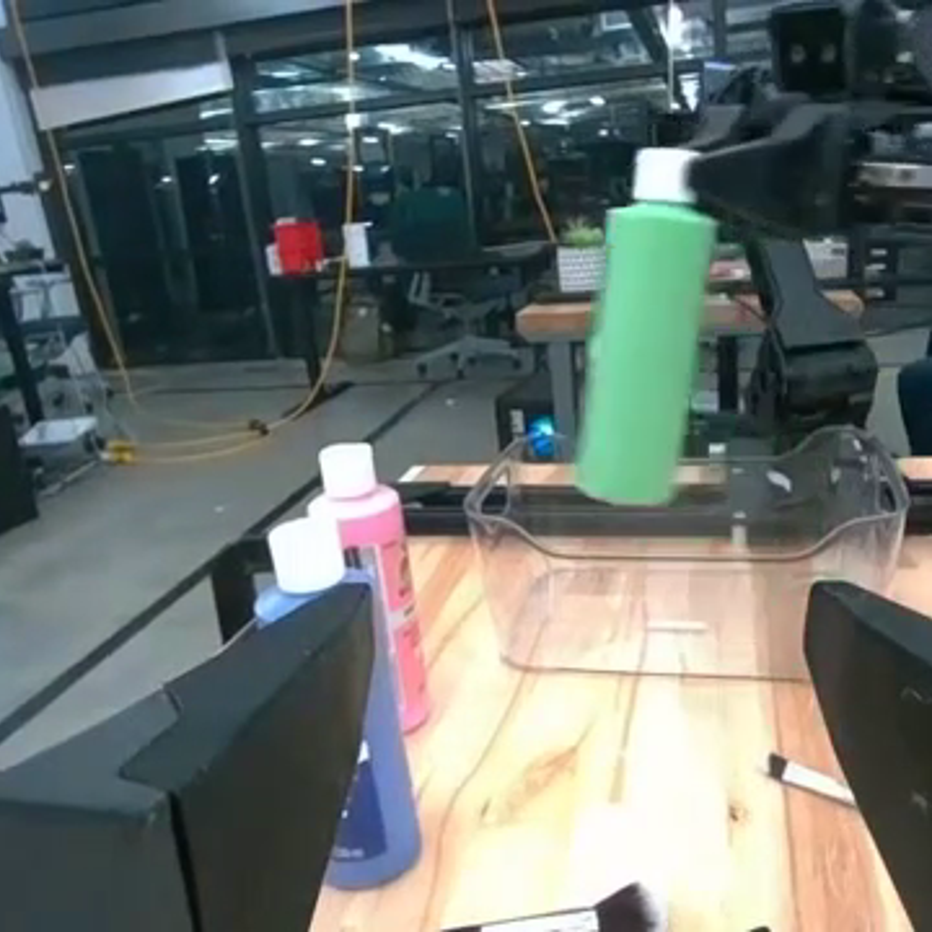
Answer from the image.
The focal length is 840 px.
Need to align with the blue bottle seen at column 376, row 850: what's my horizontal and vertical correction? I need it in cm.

Left: 8 centimeters, down: 22 centimeters.

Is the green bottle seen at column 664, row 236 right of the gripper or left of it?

Right.

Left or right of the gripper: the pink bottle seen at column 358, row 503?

Left.

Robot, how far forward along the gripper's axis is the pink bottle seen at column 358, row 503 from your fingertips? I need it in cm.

~31 centimeters.

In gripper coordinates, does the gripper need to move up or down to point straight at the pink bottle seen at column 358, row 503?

Down.

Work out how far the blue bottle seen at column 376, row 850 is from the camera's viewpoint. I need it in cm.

~36 centimeters.

